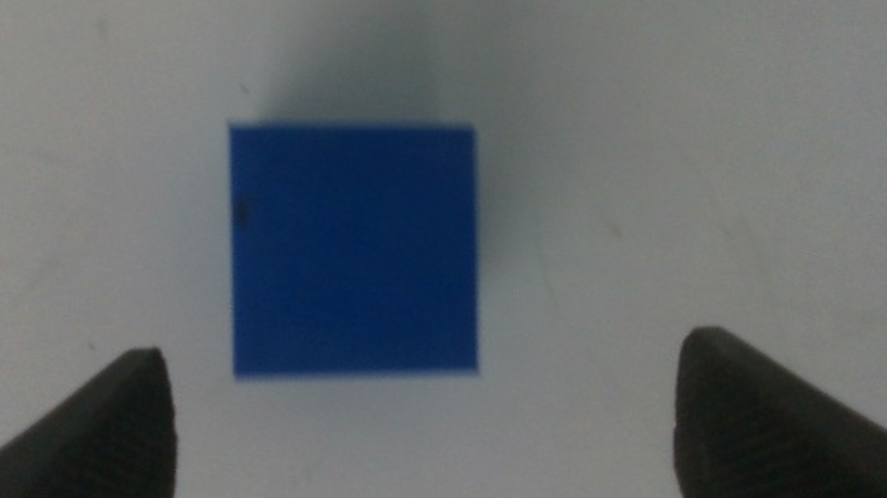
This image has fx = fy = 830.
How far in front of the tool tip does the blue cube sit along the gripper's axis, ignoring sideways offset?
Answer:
To be level with the blue cube, the gripper must still advance 5.5 centimeters.
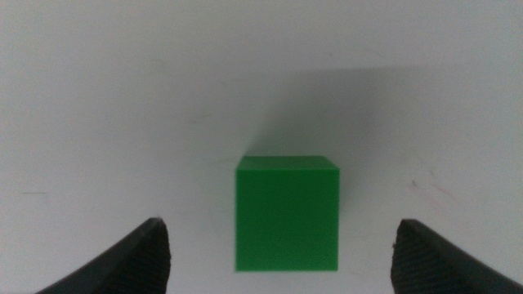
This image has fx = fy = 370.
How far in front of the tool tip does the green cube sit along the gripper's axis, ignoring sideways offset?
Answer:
To be level with the green cube, the gripper must still advance 5.6 centimeters.
